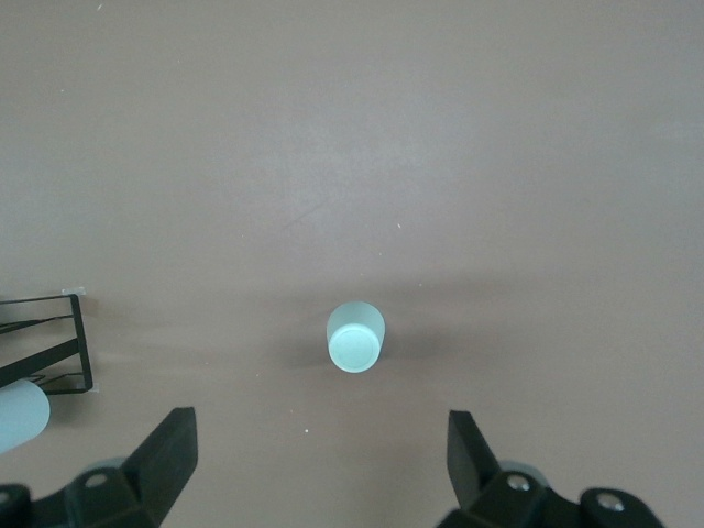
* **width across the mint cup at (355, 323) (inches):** 2.5
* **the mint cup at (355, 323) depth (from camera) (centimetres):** 47.2
